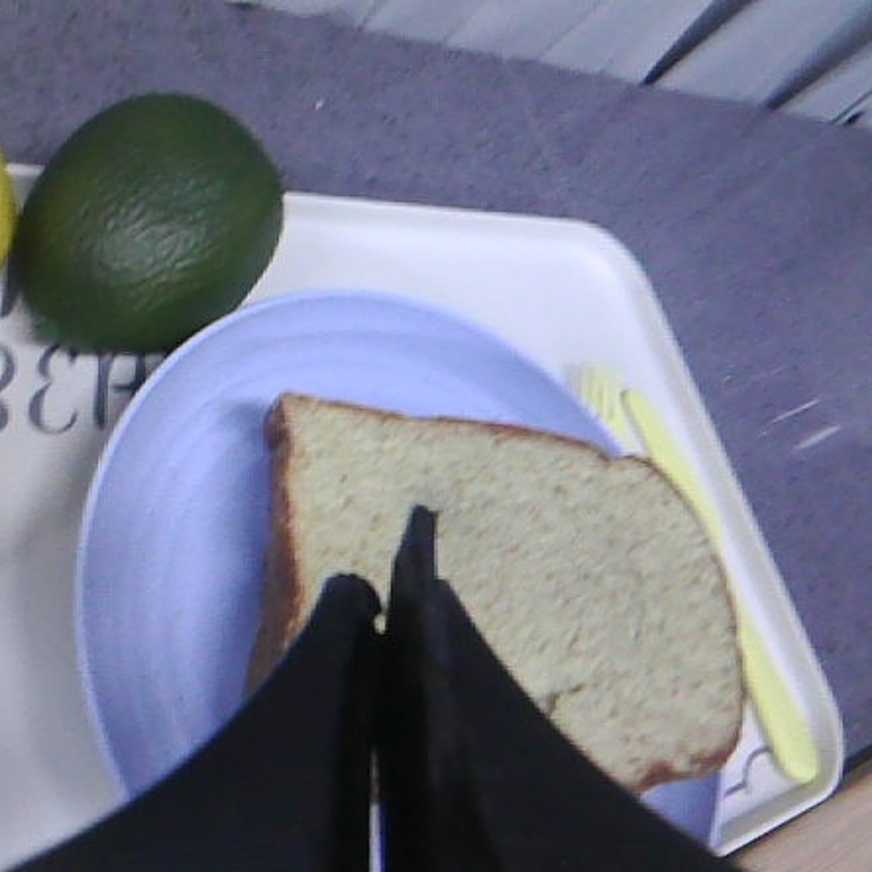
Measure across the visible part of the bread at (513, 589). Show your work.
Real span: about 14.4 cm
Edges: (271, 521), (736, 652)
Apparent span = sqrt((736 - 271)^2 + (652 - 521)^2) = 483 px
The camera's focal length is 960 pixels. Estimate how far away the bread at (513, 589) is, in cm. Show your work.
Depth = focal length * real span / apparent span = 960 * 14.4 / 483 = 28.6 cm
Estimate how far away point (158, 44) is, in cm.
36.3
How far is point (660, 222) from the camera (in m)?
0.510
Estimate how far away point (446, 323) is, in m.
0.353
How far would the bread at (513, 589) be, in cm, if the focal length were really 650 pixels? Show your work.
Depth = focal length * real span / apparent span = 650 * 14.4 / 483 = 19.4 cm
